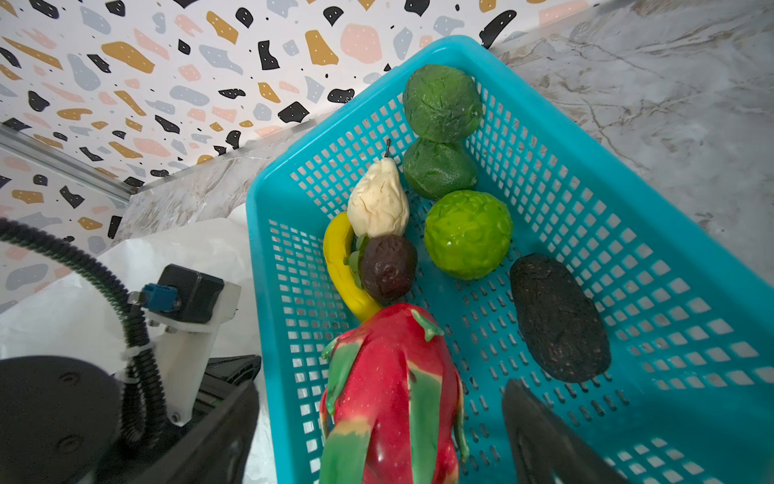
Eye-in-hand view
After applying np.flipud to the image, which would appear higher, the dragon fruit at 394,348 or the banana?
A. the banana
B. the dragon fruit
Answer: B. the dragon fruit
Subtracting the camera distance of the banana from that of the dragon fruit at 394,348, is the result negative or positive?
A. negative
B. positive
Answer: A. negative
